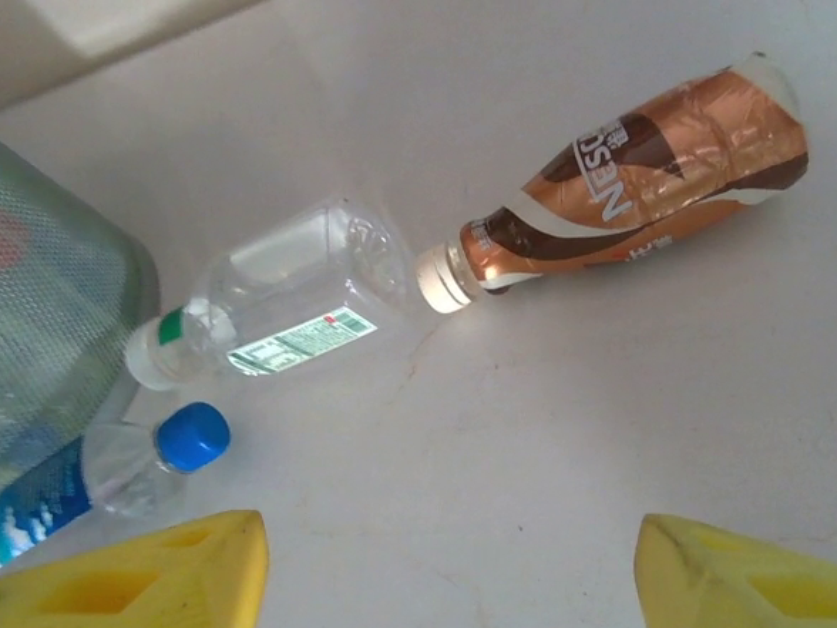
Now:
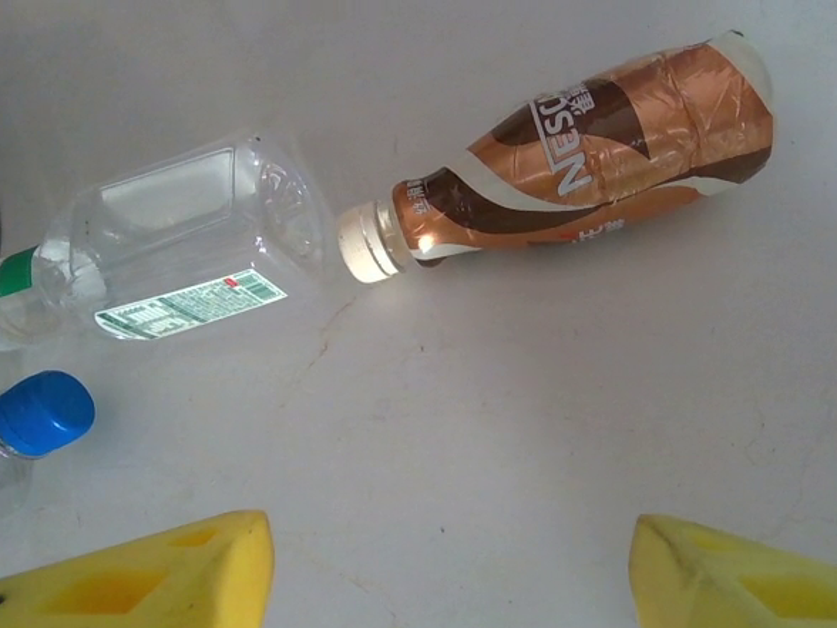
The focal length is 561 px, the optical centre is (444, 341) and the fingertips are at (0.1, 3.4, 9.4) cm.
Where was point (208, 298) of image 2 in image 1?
[313, 334]
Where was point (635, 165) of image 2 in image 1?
[671, 186]
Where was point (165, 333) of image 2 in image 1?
[282, 368]
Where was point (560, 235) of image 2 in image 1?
[612, 256]
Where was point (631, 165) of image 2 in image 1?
[667, 187]
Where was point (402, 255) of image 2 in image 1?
[472, 286]
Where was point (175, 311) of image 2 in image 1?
[288, 347]
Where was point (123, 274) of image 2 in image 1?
[247, 319]
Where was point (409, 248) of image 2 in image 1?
[477, 280]
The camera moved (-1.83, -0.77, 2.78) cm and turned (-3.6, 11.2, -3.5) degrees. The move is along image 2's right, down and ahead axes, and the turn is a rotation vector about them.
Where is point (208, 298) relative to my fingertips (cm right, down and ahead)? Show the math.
Same point in image 1: (313, 334)
Lens distortion: small, but the shift is too small to rely on once the turn is undone
Depth ≈ 21.8 cm
Right of the camera = (x - centre x) × depth / focal length = (208 - 444) × 21.8 / 561 = -9.2 cm
Down from the camera = (y - centre y) × depth / focal length = (298 - 341) × 21.8 / 561 = -1.7 cm
From the fingertips = (right, down, depth) - fingertips = (-9.2, -1.7, 21.8) - (0.1, 3.4, 9.4) = (-9.3, -5.1, 12.4) cm
Is that point where the fingertips would close? no
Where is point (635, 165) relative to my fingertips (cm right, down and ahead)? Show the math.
Same point in image 1: (671, 186)
Lens distortion: small
Without the rotation = (671, 186) rotated by (3.6, -11.2, 3.5) degrees = (564, 168)
Parallax in x = 564 - 635 = -71 px
Pixels from centre = 564 - 444 = 120 px
Depth = (focal length × move right - pixels from centre × move ahead) / parallax = (561 × (-1.83) - 120 × 2.78) / (-71) = (-1026.63 - 333.6) / (-71) = -1360.23 / (-71) = 19.2 cm
Right of the camera = (x - centre x) × depth / focal length = (635 - 444) × 19.2 / 561 = 6.5 cm
Down from the camera = (y - centre y) × depth / focal length = (165 - 341) × 19.2 / 561 = -6.0 cm
From the fingertips = (right, down, depth) - fingertips = (6.5, -6.0, 19.2) - (0.1, 3.4, 9.4) = (6.4, -9.4, 9.8) cm
Is that point where the fingertips would close? no
